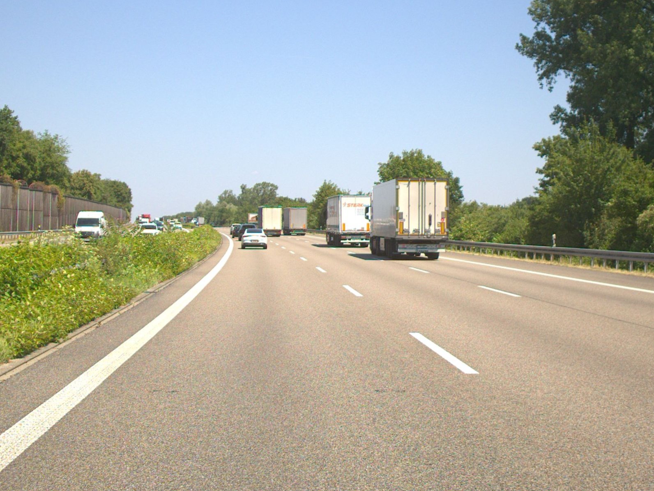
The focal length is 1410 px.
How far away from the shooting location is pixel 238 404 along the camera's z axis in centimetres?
1255

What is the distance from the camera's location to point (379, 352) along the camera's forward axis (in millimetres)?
17957

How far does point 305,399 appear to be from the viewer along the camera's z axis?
1295 cm

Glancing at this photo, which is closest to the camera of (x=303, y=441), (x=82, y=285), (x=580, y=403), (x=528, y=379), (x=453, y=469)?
(x=453, y=469)

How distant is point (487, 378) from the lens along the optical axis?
14.9 m

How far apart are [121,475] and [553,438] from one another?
343 centimetres

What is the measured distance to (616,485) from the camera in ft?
28.3

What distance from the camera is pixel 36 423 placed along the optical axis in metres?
11.2

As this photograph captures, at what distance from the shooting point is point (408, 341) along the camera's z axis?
1958cm

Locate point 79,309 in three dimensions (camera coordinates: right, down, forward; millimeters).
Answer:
(-3813, 970, 21590)

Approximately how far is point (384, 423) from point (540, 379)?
3896 millimetres

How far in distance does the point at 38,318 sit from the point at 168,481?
1048cm

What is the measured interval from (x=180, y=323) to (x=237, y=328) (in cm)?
155

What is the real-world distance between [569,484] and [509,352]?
949 cm

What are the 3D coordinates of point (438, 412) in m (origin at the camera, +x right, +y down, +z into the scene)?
(0.95, 1.42, 12.04)

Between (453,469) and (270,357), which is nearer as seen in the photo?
(453,469)

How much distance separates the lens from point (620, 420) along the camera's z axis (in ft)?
38.1

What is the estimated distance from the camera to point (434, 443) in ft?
34.0

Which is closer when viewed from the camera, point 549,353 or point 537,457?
point 537,457

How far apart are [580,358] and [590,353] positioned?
77 centimetres

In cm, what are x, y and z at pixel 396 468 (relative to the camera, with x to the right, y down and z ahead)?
(45, 144, 917)

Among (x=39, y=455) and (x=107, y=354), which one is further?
(x=107, y=354)

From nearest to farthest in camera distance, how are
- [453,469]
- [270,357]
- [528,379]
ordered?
[453,469]
[528,379]
[270,357]
